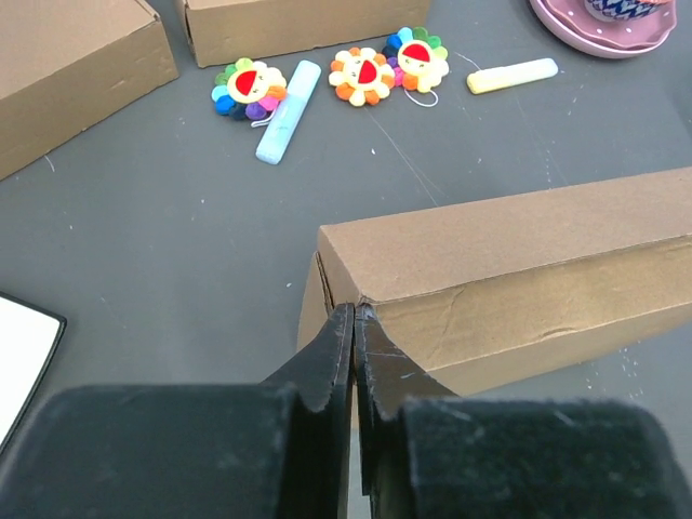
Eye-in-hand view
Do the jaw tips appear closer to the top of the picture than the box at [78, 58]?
No.

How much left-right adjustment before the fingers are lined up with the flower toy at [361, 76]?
Right 0.2in.

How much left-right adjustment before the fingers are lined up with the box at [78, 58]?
Left 8.5in.

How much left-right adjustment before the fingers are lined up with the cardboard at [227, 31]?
Left 4.7in.

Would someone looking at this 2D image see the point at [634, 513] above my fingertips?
No.

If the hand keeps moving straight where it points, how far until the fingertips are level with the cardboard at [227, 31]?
Around 13.1in.

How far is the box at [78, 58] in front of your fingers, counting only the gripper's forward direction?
Around 9.6in.

